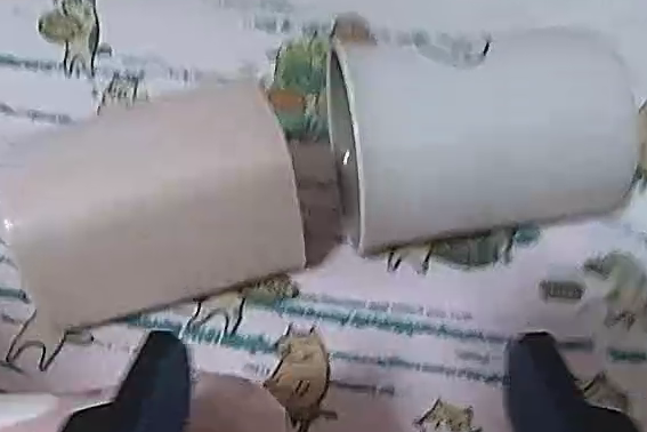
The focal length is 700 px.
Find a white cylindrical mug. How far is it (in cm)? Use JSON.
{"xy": [527, 133], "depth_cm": 24.1}
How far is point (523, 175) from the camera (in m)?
0.25
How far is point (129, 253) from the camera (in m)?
0.23
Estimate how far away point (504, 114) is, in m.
0.24
